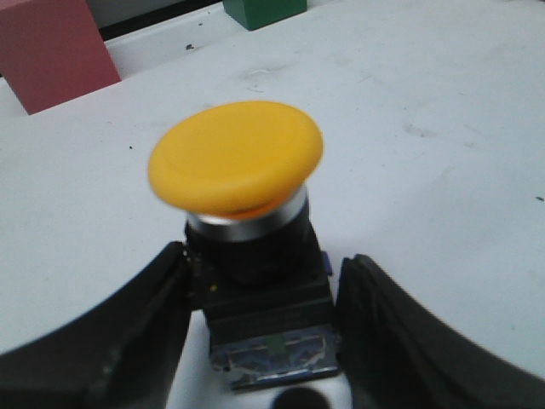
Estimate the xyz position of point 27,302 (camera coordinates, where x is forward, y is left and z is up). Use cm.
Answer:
(15.8, 9.2, -4.4)

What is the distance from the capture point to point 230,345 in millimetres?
112

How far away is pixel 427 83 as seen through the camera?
223 millimetres

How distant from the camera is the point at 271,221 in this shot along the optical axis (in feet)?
0.31

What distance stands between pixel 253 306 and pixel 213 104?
15.5 centimetres

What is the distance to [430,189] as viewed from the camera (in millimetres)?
169

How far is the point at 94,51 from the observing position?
254 millimetres

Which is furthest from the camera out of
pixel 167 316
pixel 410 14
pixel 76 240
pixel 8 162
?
pixel 410 14

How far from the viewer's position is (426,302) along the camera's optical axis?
136mm

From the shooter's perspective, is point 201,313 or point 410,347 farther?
point 201,313

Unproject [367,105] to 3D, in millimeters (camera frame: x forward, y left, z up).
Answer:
(216, -49, 41)

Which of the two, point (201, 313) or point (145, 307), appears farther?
point (201, 313)

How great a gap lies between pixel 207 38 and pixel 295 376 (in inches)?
9.73

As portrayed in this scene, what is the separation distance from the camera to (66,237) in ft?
0.59

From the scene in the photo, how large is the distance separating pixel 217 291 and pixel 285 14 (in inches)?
9.70

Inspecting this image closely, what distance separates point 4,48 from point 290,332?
225 mm

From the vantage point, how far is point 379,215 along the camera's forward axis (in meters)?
0.16

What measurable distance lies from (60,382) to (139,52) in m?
0.28

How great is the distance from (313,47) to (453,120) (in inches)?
4.31

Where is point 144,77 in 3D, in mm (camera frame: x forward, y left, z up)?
(272, 84, 70)

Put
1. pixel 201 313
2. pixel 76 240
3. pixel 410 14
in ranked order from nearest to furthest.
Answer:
pixel 201 313
pixel 76 240
pixel 410 14

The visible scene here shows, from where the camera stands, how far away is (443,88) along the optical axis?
8.57 inches

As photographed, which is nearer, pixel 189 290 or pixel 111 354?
pixel 111 354
